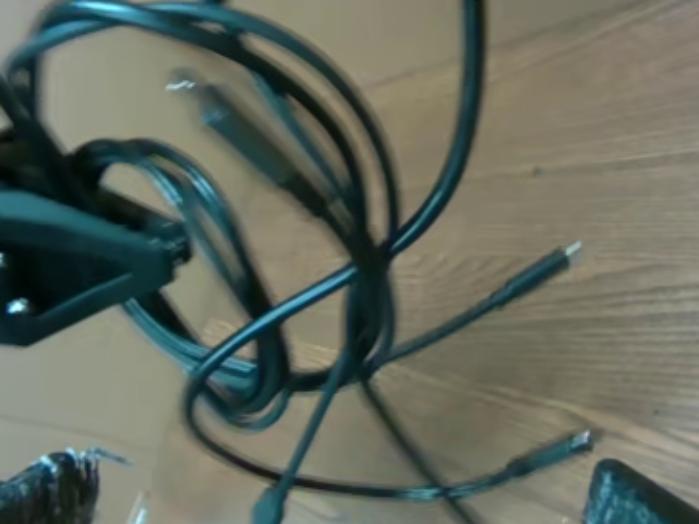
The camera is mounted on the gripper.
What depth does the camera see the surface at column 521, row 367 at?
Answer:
The camera is 0.540 meters from the surface at column 521, row 367.
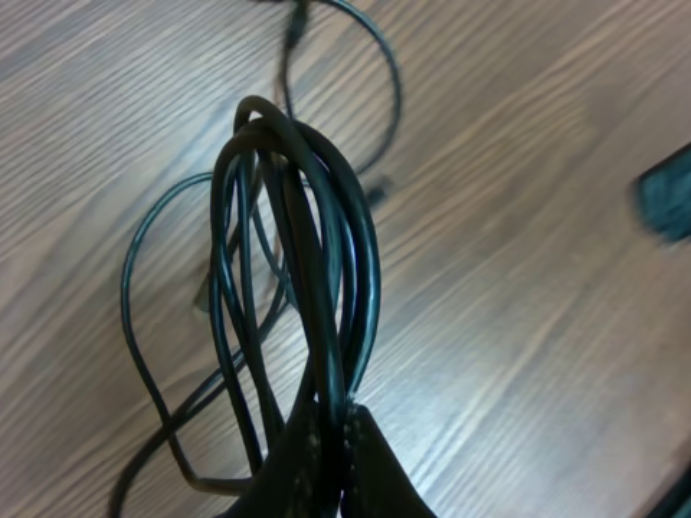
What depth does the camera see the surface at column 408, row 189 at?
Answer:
The camera is 0.347 meters from the surface at column 408, row 189.
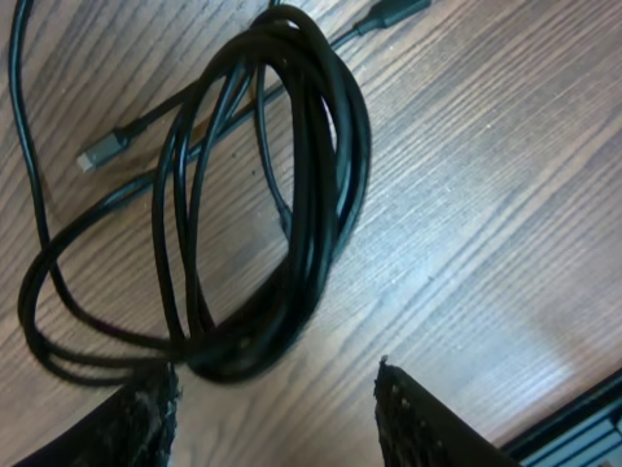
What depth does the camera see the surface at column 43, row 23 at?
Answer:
The camera is 0.193 meters from the surface at column 43, row 23.
